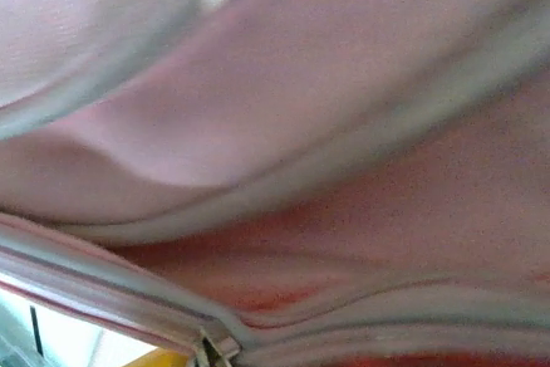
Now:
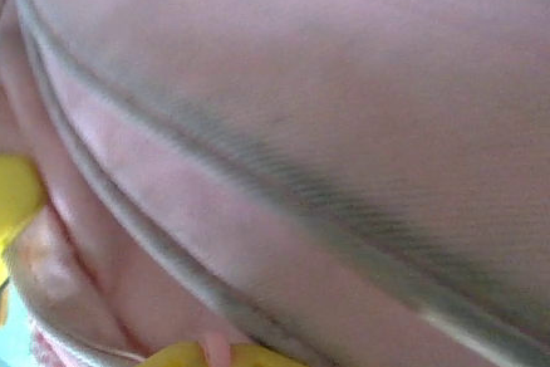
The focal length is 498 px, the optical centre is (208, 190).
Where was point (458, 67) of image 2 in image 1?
out of view
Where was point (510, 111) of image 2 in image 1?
out of view
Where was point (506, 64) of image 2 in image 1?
out of view
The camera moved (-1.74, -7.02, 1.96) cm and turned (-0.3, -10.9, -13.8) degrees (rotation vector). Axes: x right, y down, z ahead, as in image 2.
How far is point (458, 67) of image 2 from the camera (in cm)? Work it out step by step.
Match in image 1: out of view, so can't triangulate
Depth: about 7.4 cm
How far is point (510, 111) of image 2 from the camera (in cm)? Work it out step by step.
Match in image 1: out of view, so can't triangulate
Depth: about 7.0 cm
